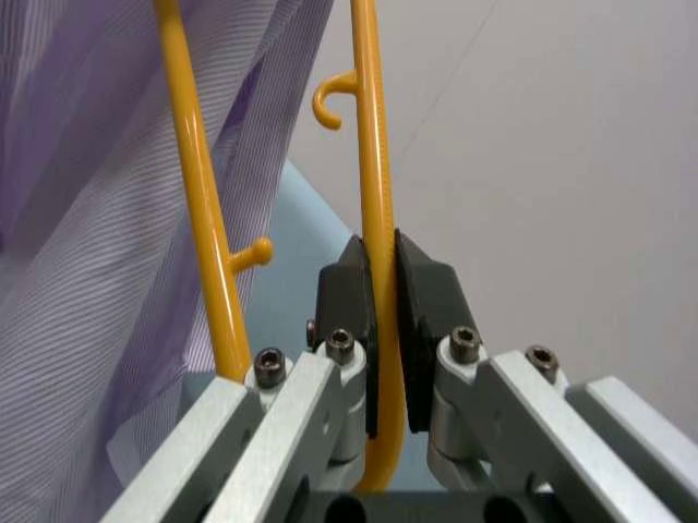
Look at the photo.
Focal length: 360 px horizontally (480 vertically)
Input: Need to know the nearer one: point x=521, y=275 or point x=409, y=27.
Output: Point x=521, y=275
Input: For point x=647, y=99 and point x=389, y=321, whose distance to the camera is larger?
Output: Point x=647, y=99
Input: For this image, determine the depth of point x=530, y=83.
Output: 24.9 inches
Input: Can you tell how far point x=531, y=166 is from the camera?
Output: 24.6 inches
